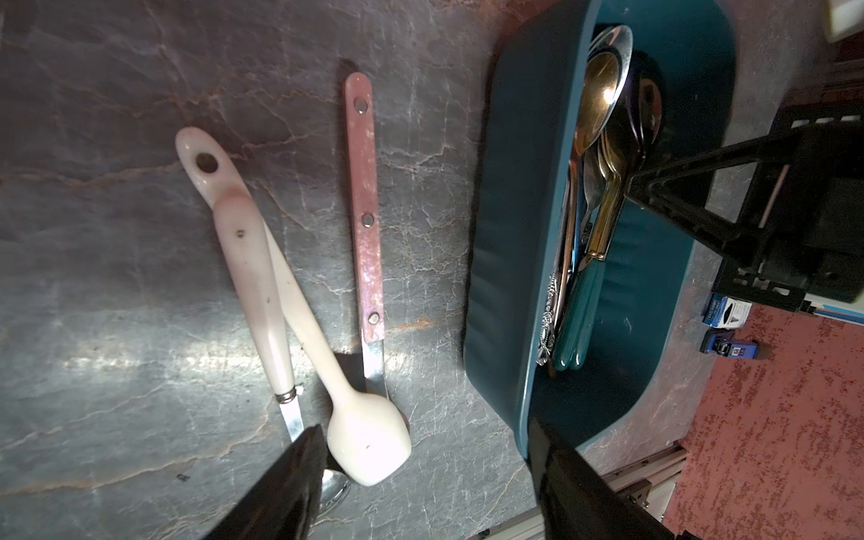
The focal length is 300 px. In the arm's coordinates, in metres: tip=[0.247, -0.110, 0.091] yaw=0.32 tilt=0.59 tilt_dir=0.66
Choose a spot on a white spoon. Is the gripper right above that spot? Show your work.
White spoon: at (370, 444)
Spot straight below the gripper: (346, 332)
Error right in the image ≈ -0.001 m
Error up in the image ≈ -0.046 m
Image right, in the arm's axes = (cos(yaw), sin(yaw)) = (cos(0.32), sin(0.32)) = (0.949, 0.315)
Image up, in the arm's axes = (-sin(yaw), cos(yaw)) = (-0.315, 0.949)
Move = error right × image right + error up × image up = -0.001 × (0.949, 0.315) + (-0.046) × (-0.315, 0.949) = (0.014, -0.044) m
Target = tip + move = (0.247, -0.110) + (0.014, -0.044) = (0.261, -0.154) m
Distance to move = √(0.014² + (-0.044)²) = 0.046 m
Lined up (within 0.02 m)? 0.046 ≥ 0.02, so no
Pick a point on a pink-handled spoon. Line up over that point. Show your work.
Pink-handled spoon: at (365, 210)
Spot straight below the gripper: (346, 332)
Error right in the image ≈ 0.009 m
Error up in the image ≈ 0.060 m
Image right, in the arm's axes = (cos(yaw), sin(yaw)) = (cos(0.32), sin(0.32)) = (0.949, 0.315)
Image up, in the arm's axes = (-sin(yaw), cos(yaw)) = (-0.315, 0.949)
Move = error right × image right + error up × image up = 0.009 × (0.949, 0.315) + 0.060 × (-0.315, 0.949) = (-0.010, 0.060) m
Target = tip + move = (0.247, -0.110) + (-0.010, 0.060) = (0.237, -0.050) m
Distance to move = √((-0.010)² + 0.060²) = 0.061 m
Lined up to begin with (within 0.02 m)? 0.061 ≥ 0.02, so no
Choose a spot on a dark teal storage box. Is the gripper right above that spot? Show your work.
Dark teal storage box: at (505, 235)
Spot straight below the gripper: (346, 332)
Error right in the image ≈ 0.073 m
Error up in the image ≈ 0.048 m
Image right, in the arm's axes = (cos(yaw), sin(yaw)) = (cos(0.32), sin(0.32)) = (0.949, 0.315)
Image up, in the arm's axes = (-sin(yaw), cos(yaw)) = (-0.315, 0.949)
Move = error right × image right + error up × image up = 0.073 × (0.949, 0.315) + 0.048 × (-0.315, 0.949) = (0.054, 0.069) m
Target = tip + move = (0.247, -0.110) + (0.054, 0.069) = (0.301, -0.041) m
Distance to move = √(0.054² + 0.069²) = 0.088 m
Lined up (within 0.02 m)? 0.088 ≥ 0.02, so no
